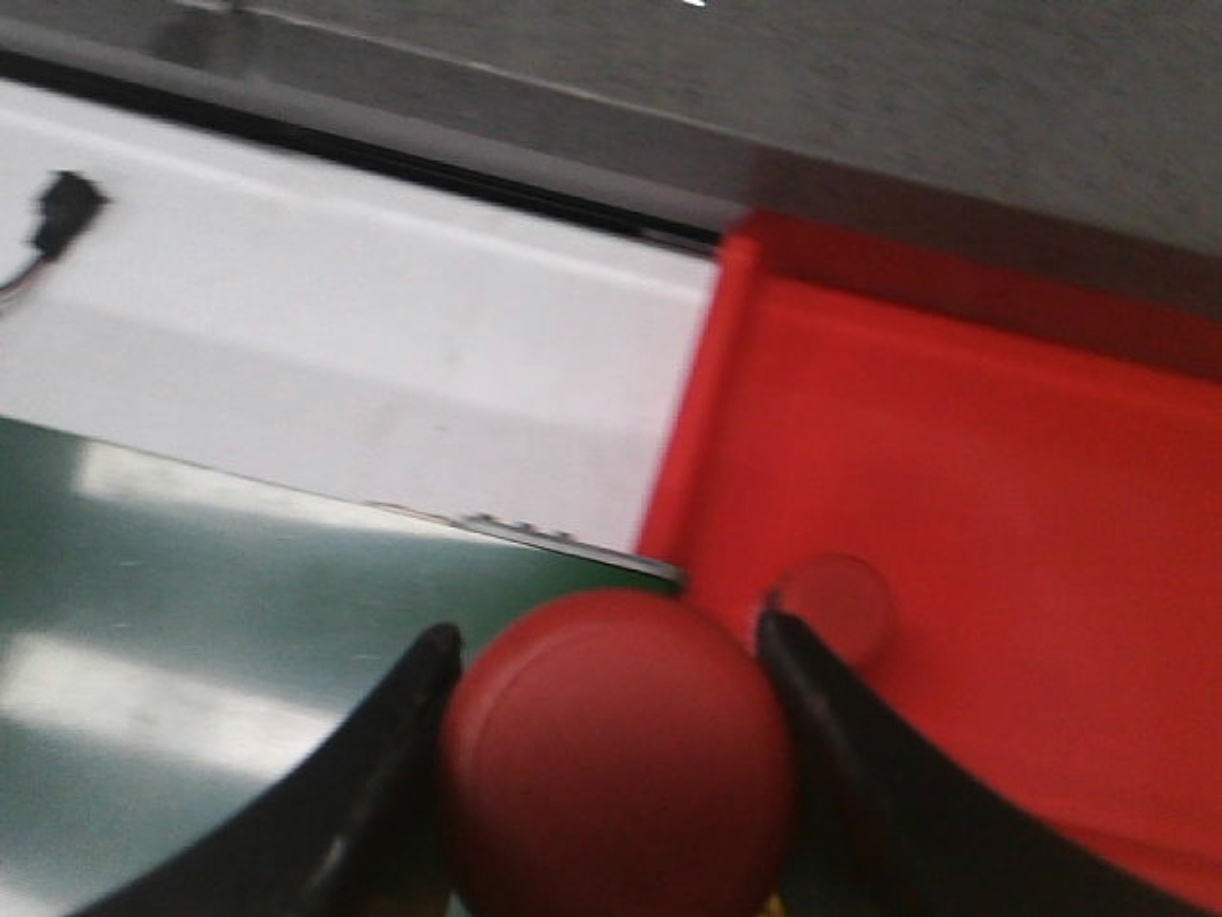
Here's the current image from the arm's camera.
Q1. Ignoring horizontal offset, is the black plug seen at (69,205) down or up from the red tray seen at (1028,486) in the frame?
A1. up

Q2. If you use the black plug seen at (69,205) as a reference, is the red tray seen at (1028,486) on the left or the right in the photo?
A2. right

